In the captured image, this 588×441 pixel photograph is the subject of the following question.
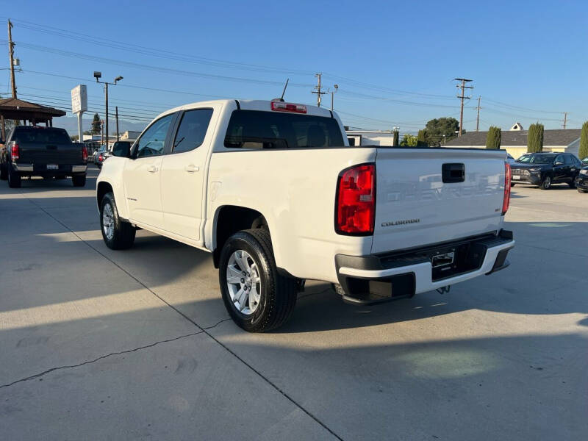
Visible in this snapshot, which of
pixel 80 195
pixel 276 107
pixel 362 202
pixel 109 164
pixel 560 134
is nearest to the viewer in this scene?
pixel 362 202

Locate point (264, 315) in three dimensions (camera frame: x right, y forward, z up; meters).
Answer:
(-0.23, 3.47, -0.74)

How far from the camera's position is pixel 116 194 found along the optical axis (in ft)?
19.8

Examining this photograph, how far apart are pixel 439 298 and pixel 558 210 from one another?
9.06 meters

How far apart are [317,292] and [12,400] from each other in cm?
292

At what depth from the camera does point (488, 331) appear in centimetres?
389

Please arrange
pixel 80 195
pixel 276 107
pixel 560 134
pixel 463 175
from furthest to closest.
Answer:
pixel 560 134, pixel 80 195, pixel 276 107, pixel 463 175

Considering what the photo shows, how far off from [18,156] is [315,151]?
13.4 meters

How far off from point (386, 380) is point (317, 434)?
77cm

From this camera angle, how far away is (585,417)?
8.66 feet

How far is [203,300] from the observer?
4.47 metres

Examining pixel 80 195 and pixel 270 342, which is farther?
pixel 80 195

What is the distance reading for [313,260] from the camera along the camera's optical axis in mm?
3082

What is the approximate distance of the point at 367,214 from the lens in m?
2.85

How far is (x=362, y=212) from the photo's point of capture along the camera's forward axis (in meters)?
2.85

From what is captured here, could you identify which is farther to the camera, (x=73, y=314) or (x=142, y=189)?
(x=142, y=189)

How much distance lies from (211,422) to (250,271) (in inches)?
53.6

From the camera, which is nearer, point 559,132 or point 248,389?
point 248,389

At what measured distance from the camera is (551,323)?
4.11 metres

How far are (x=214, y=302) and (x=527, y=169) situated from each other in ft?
58.8

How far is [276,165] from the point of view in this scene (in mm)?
3295

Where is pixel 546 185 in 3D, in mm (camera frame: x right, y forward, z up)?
(10623, 18688, 1469)

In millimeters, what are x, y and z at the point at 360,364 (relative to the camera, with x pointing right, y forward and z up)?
(487, 3250, -1052)
